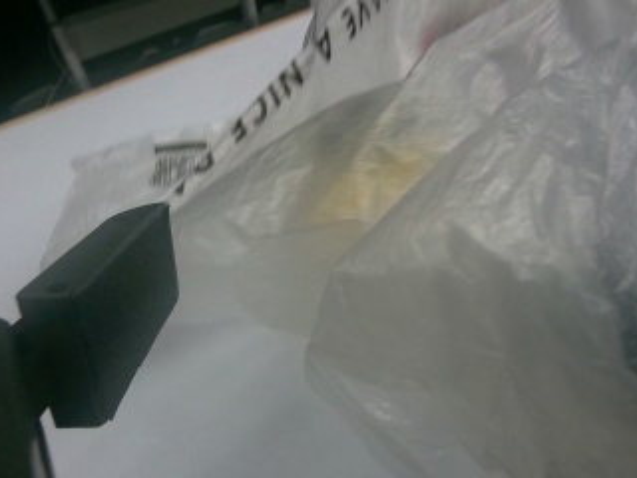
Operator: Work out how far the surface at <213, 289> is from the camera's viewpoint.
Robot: 247 mm
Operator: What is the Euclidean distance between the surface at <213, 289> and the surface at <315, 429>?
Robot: 97 mm
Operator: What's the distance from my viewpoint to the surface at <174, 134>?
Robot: 367 mm
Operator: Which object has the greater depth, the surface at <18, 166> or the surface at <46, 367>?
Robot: The surface at <18, 166>
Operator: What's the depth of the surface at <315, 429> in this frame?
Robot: 195 mm
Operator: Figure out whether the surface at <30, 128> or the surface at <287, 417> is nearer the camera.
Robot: The surface at <287, 417>
